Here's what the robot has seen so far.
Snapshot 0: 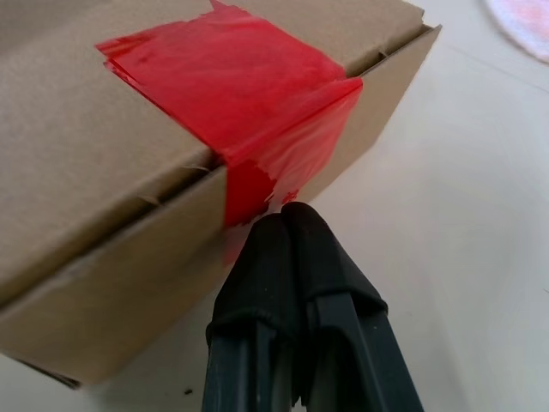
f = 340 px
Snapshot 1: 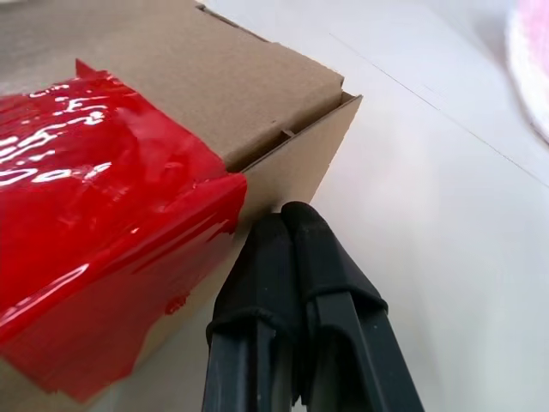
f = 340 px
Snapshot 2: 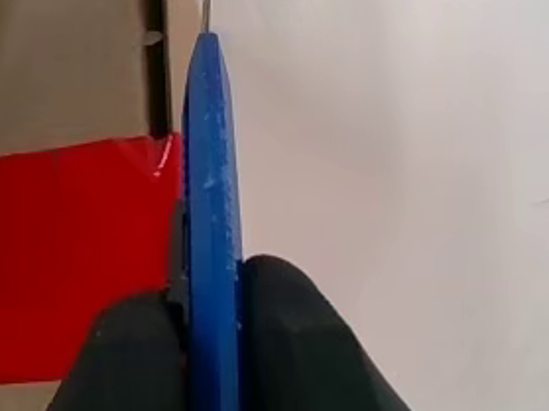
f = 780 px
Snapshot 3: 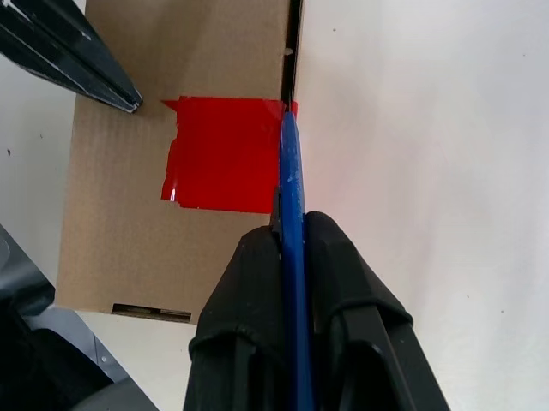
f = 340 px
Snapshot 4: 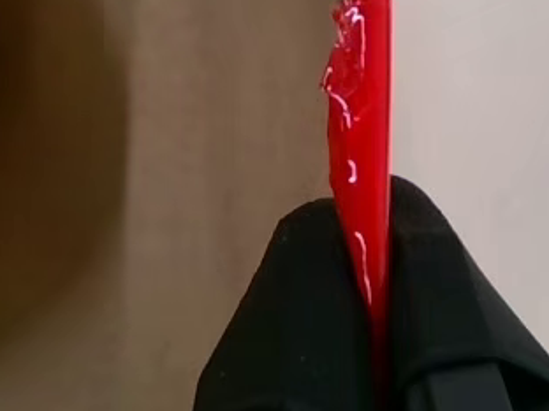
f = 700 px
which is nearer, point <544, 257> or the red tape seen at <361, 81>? The red tape seen at <361, 81> is nearer the lens.
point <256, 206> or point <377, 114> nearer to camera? It looks like point <377, 114> is nearer.
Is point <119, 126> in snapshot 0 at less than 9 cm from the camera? yes
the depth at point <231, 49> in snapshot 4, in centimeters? The camera is 18.5 cm from point <231, 49> in snapshot 4.
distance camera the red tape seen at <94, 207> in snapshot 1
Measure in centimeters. Looks like 5.7 cm.
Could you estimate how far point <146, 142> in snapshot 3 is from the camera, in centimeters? About 13.0 cm.
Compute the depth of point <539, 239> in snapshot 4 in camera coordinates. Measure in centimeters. About 21.8 cm from the camera.
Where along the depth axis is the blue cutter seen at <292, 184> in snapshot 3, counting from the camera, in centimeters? The depth is 8.9 cm.
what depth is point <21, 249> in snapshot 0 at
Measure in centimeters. It's 5.2 cm away.
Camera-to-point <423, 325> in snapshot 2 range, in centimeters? Somewhere near 20.4 cm.
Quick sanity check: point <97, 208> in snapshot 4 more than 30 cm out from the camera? no
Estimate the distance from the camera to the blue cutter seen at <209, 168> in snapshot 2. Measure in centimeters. The camera is 9.2 cm from the blue cutter seen at <209, 168> in snapshot 2.
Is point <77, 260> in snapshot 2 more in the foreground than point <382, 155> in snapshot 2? yes
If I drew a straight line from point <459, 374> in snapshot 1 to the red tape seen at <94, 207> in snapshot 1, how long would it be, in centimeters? The distance is about 13.0 cm.
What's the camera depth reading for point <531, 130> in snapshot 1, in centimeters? It's roughly 24.2 cm from the lens.
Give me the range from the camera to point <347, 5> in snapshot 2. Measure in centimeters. I'd estimate 22.4 cm.
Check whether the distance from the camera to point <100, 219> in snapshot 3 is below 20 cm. yes
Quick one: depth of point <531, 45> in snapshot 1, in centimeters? Point <531, 45> in snapshot 1 sits about 28.9 cm away.
